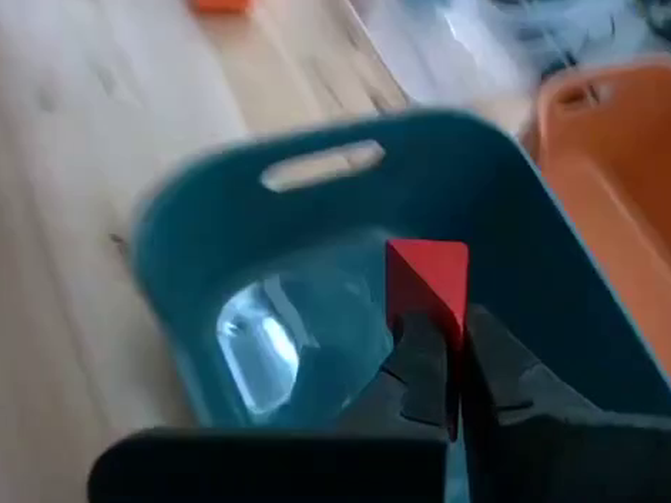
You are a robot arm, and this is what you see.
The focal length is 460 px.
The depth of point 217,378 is 185 millimetres.
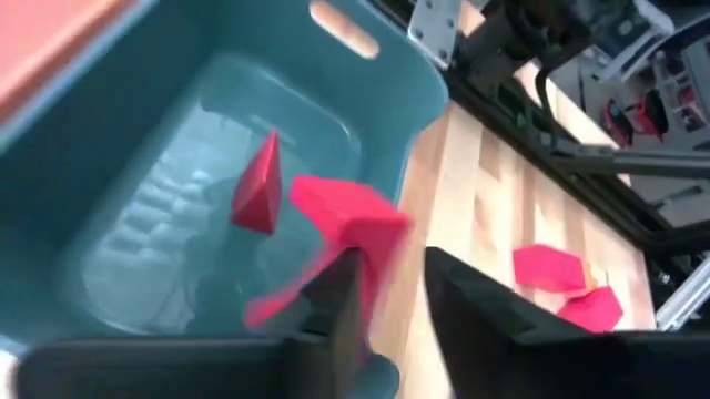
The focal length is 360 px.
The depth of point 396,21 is 346 millimetres.
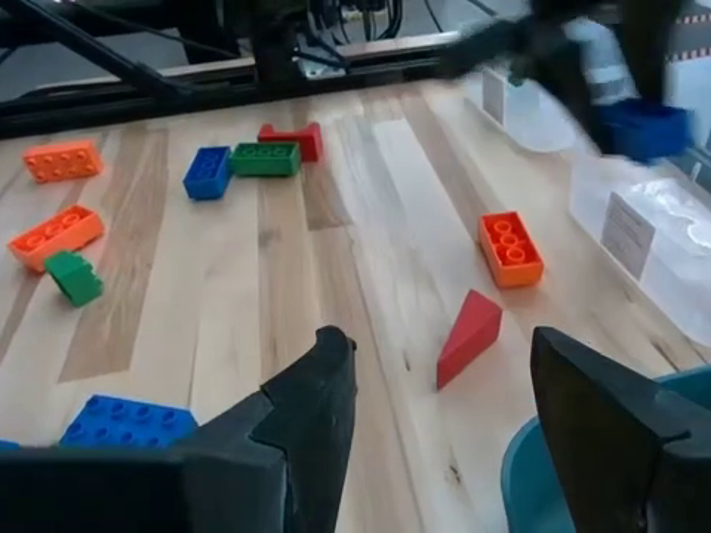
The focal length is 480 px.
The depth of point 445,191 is 450 millimetres.
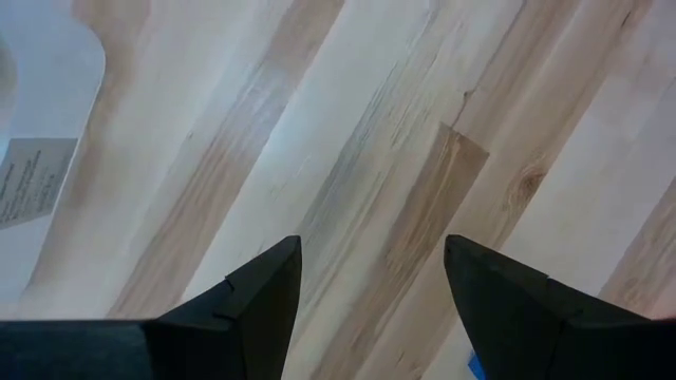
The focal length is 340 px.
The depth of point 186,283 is 219 millimetres.
